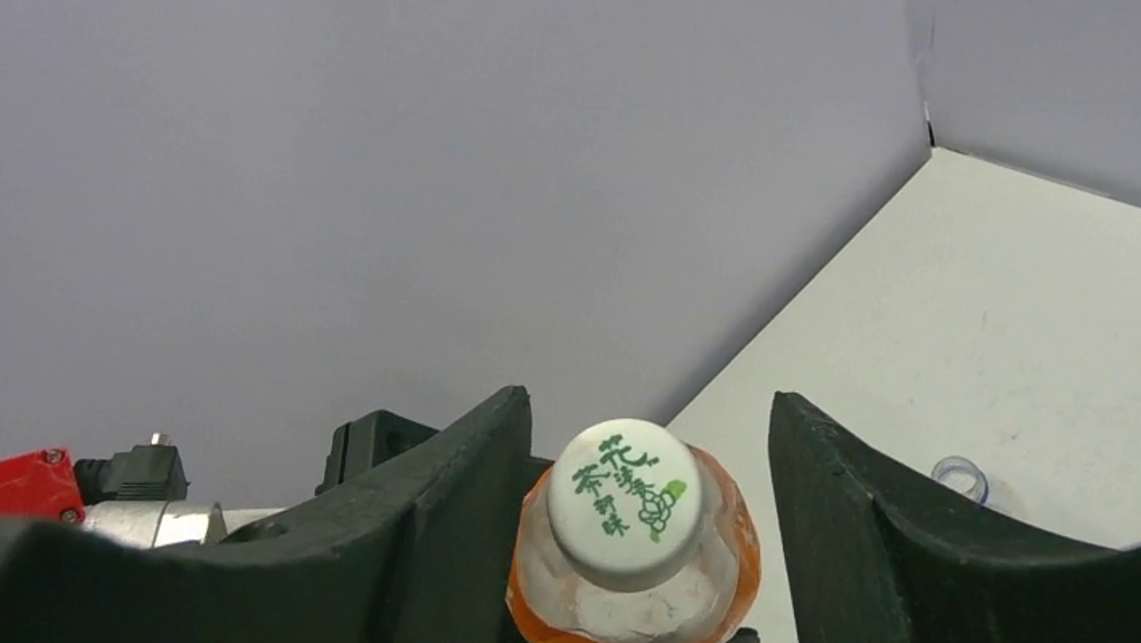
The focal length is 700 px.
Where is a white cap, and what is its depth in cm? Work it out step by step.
Position in the image: (625, 491)
Opposite edges: (624, 420), (624, 590)
Size in the image = 590 - 420 = 170 px
Real size ≈ 3.1 cm
Distance = focal length × real size / size in the image = 700 × 3.1 / 170 = 12.8 cm
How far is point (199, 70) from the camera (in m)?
0.42
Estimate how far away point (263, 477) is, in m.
0.55
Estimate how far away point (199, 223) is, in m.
0.45
